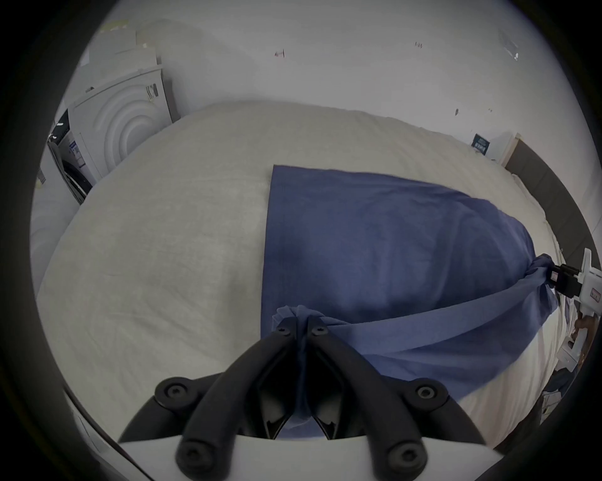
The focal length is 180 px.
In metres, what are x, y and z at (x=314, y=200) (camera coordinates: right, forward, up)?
(0.016, 0.227, 0.053)

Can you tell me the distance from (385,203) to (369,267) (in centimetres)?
11.4

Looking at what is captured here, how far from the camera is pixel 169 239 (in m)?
0.19

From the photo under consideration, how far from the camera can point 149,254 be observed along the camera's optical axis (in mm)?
171

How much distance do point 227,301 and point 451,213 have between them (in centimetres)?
35.8

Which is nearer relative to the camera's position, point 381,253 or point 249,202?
point 381,253

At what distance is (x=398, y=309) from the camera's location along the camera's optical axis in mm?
153

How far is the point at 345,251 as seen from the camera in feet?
0.60

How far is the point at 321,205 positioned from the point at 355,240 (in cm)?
6.4

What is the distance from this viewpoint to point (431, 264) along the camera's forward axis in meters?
0.18

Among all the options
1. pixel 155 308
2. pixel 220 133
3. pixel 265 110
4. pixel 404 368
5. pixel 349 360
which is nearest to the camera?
pixel 349 360

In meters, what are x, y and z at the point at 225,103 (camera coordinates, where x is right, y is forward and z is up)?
(-0.377, 0.659, 0.686)

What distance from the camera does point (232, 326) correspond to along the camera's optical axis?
5.47 inches

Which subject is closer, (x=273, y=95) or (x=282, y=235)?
(x=282, y=235)

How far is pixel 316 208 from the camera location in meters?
0.22

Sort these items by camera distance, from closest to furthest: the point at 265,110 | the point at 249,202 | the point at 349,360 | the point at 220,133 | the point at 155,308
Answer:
the point at 349,360 < the point at 155,308 < the point at 249,202 < the point at 220,133 < the point at 265,110

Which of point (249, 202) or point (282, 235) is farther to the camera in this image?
point (249, 202)

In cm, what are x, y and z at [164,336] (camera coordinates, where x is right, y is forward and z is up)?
(-13.2, 12.2, -9.3)

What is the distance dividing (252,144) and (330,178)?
0.19m

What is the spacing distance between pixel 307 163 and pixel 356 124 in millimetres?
346

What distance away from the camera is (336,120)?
0.48 meters

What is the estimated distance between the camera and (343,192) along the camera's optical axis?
24.1 cm

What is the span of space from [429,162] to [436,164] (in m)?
0.03
